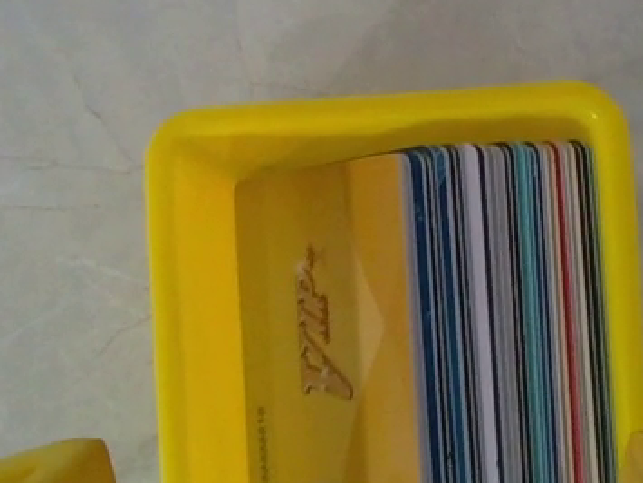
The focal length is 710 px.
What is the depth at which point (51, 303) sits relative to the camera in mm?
188

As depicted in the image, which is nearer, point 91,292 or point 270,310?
point 270,310

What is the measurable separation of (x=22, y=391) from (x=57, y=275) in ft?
0.103

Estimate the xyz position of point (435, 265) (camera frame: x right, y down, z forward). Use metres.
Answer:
(0.022, 0.005, 0.139)

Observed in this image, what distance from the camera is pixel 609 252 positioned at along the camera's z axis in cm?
13.5

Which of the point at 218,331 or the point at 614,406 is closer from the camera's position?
the point at 614,406

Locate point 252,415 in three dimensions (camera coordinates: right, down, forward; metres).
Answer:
(-0.016, 0.041, 0.173)

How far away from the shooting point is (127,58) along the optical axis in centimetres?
18.6

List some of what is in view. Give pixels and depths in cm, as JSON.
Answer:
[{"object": "coloured plastic credit cards", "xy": [489, 351], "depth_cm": 13.8}, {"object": "small yellow tray", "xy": [191, 369], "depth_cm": 14.6}]

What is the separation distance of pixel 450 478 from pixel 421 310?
33 millimetres

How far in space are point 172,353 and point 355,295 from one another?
3.8 centimetres

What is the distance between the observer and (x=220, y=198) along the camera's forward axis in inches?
6.56

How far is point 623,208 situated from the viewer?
0.134m

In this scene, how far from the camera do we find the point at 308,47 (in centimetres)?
18.0

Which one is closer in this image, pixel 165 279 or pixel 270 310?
pixel 165 279

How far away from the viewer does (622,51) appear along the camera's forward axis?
172mm

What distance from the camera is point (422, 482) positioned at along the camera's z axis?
13.8 cm

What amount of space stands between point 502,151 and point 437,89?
4.4 cm
